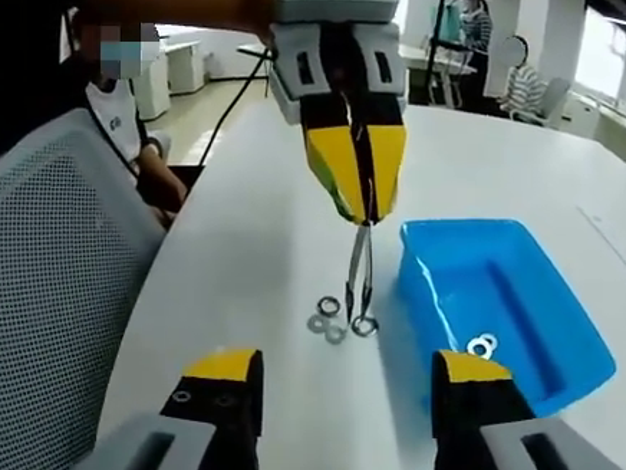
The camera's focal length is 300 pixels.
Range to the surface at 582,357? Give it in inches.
5.4
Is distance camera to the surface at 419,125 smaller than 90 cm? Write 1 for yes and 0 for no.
1
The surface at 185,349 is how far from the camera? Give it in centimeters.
19.5
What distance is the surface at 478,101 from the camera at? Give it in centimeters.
196.2
